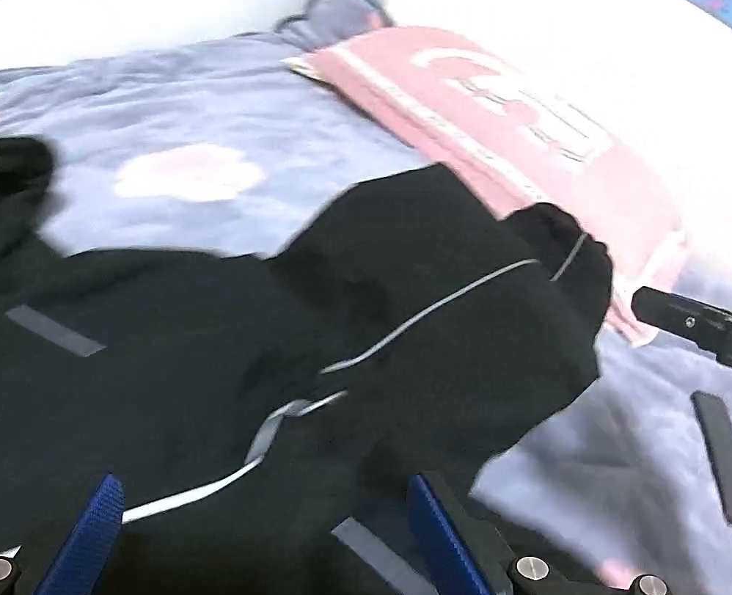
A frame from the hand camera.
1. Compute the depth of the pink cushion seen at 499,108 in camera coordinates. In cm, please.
Around 65.1 cm.
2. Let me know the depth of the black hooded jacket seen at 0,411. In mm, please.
Around 178 mm.
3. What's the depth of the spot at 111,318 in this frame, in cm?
Around 25.5 cm.
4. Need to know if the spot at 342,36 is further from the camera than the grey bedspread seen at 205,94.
Yes.
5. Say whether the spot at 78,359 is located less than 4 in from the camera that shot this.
No.
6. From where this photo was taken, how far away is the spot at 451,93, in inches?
Around 25.9 in.
